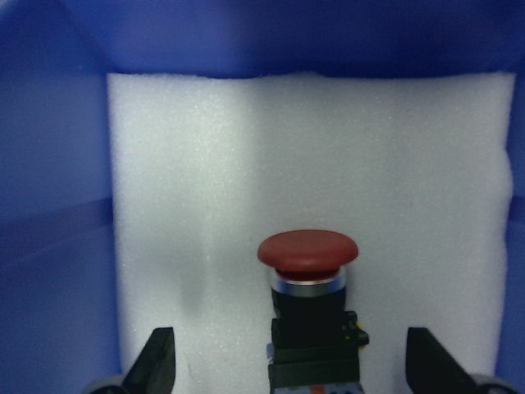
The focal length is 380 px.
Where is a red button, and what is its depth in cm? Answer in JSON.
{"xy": [299, 254], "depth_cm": 14.6}
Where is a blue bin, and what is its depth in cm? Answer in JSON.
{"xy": [61, 45], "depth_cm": 13.6}
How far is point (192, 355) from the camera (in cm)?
18.5
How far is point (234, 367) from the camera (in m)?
0.18
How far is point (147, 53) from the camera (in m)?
0.16
